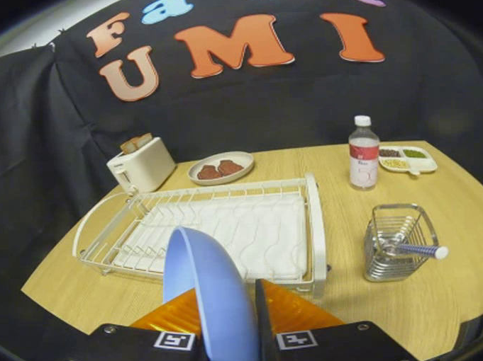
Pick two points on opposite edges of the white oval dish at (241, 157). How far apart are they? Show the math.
Physical span: about 19.8 cm
Edges: (188, 176), (253, 161)
Span in pixels = sqrt((253 - 188)^2 + (176 - 161)^2) = 67 px
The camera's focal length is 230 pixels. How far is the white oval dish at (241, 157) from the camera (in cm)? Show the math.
Depth = focal length * physical span / span in pixels = 230 * 19.8 / 67 = 68.0 cm
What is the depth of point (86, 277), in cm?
43.0
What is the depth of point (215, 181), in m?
0.587
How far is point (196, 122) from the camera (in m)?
0.760
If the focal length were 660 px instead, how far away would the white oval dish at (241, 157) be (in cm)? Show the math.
Depth = focal length * physical span / span in pixels = 660 * 19.8 / 67 = 195.0 cm
